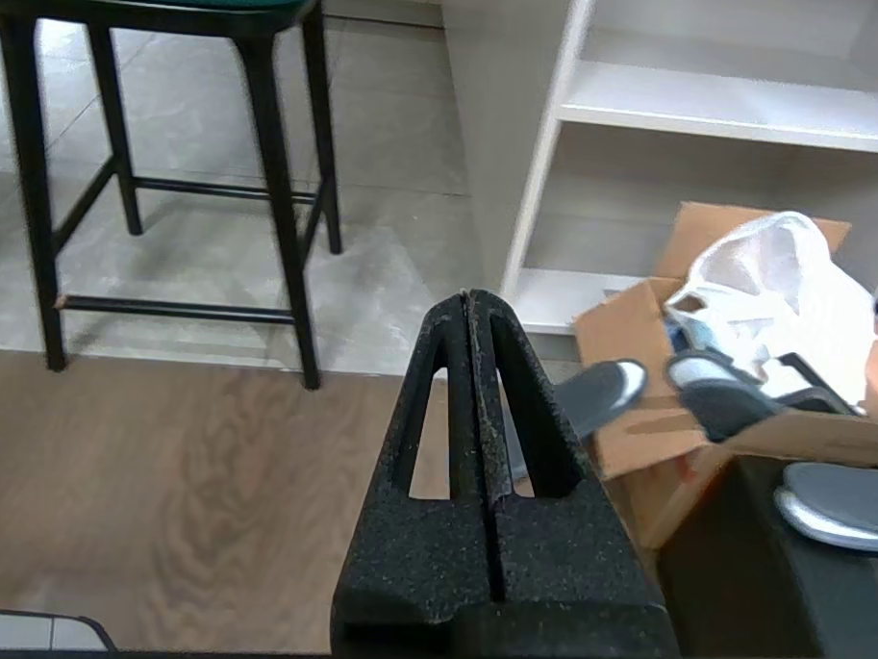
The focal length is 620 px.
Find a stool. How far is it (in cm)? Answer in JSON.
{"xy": [244, 21], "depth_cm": 64.4}
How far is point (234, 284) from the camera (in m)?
1.17
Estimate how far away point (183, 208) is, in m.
1.33
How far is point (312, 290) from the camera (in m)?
1.18
